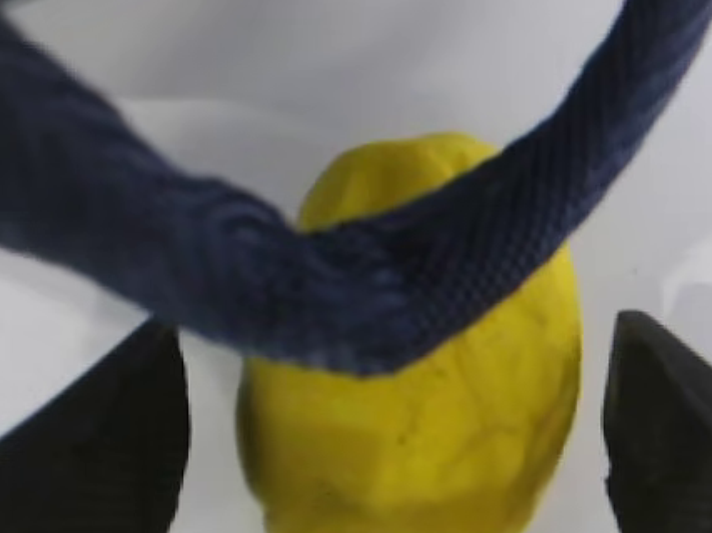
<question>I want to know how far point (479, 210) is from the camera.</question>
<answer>7.3 cm.</answer>
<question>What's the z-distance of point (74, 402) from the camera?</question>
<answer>9.5 cm from the camera.</answer>
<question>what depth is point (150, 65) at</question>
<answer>Maybe 16.8 cm.</answer>
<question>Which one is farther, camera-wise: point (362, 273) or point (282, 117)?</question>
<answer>Point (282, 117), by depth.</answer>
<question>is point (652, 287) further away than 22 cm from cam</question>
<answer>Nope</answer>
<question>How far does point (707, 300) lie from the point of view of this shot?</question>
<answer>Estimated at 14.3 cm.</answer>
